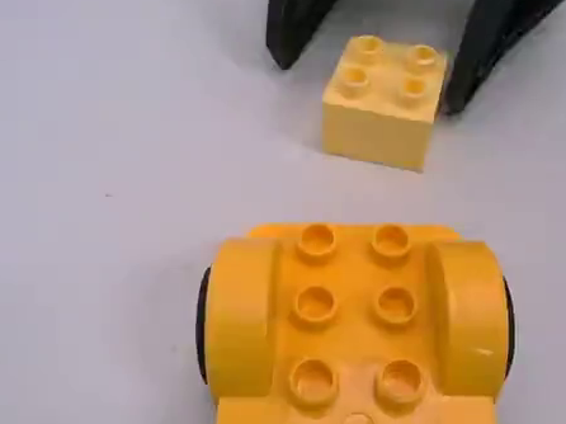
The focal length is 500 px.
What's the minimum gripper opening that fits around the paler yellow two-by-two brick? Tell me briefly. Edge to edge, the paler yellow two-by-two brick spans 33 mm.
